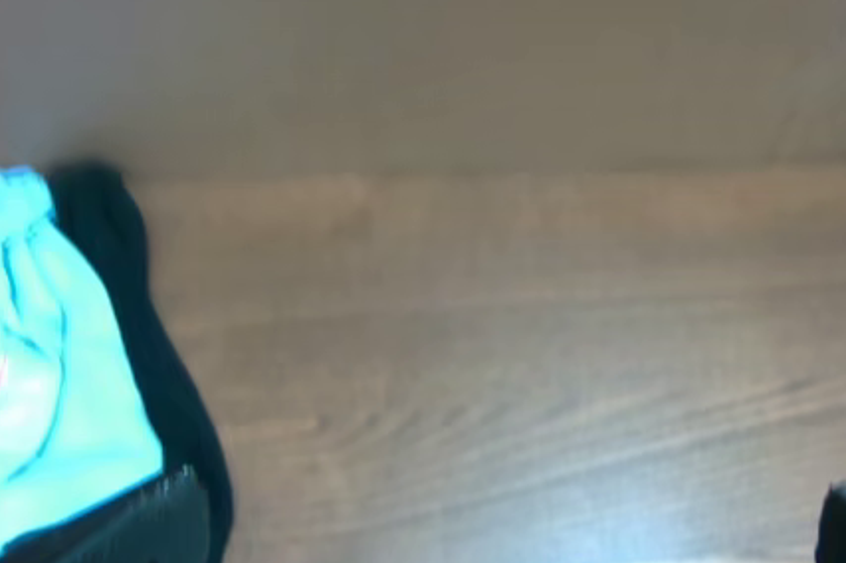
Q: quick check: the blue fabric near 20,441 left or right of the tool tip
A: Left.
Q: if the hand moves 40 centimetres straight ahead, does it still fall short of the blue fabric near 20,441
Return a boolean.
A: False
